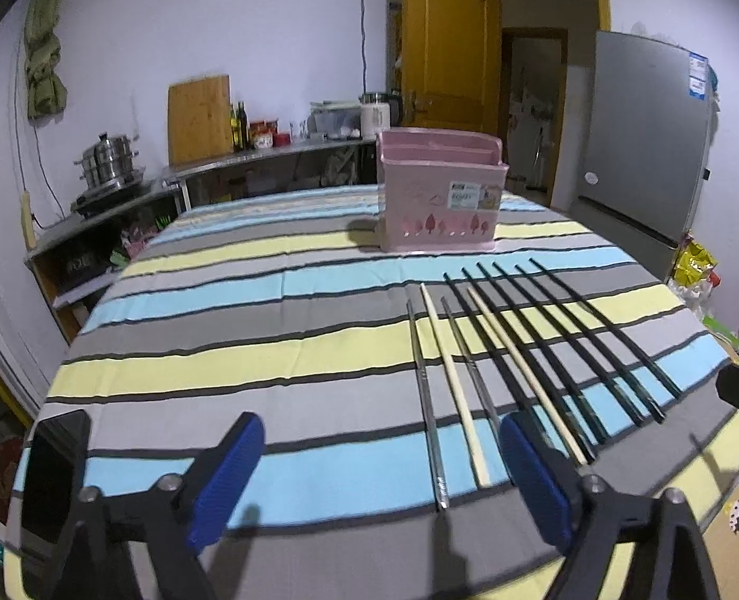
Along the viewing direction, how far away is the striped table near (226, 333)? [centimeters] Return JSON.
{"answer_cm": 26}
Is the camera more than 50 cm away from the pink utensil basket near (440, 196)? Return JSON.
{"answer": false}
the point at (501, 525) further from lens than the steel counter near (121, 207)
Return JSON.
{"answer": false}
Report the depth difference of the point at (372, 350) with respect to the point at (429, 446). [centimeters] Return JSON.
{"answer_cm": 7}
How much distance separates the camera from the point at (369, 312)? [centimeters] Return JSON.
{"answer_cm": 28}
